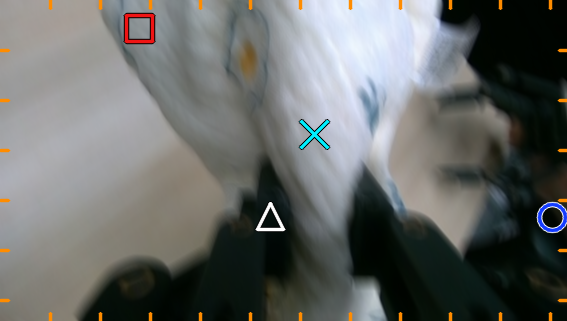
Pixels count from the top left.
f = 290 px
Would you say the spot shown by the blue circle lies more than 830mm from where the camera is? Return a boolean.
false

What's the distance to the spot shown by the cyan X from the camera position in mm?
I'd estimate 75mm.

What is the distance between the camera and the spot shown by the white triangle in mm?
About 77mm.

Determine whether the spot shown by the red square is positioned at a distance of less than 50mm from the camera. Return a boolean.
false

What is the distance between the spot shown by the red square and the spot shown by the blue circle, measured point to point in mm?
Approximately 517mm.

